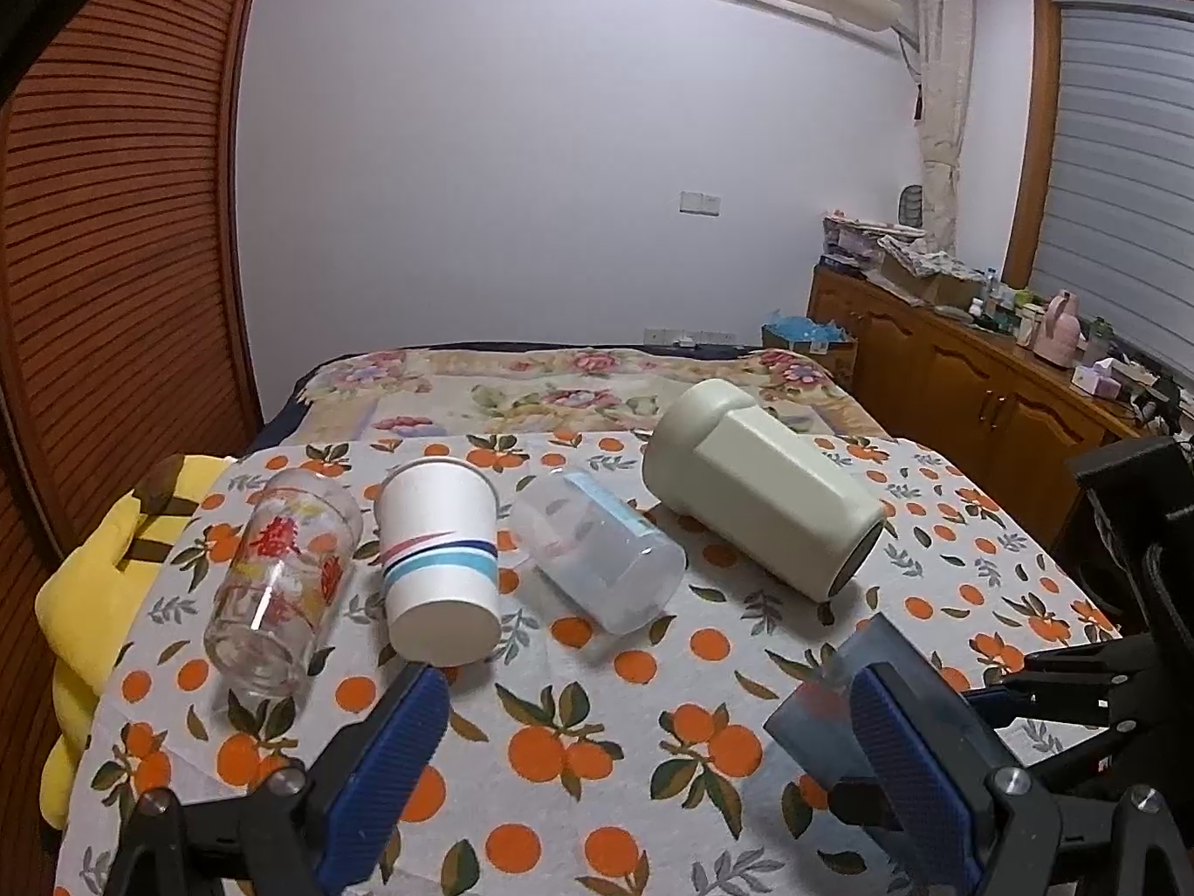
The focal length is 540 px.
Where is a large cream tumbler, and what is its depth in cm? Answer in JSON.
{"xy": [761, 499], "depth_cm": 28.8}
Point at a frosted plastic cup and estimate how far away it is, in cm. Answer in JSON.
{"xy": [595, 561], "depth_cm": 25.1}
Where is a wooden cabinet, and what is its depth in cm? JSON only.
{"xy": [988, 395], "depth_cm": 138.2}
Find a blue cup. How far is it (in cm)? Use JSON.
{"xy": [822, 709], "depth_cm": 18.7}
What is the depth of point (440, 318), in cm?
195.6
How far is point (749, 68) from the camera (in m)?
1.602
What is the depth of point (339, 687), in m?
0.213
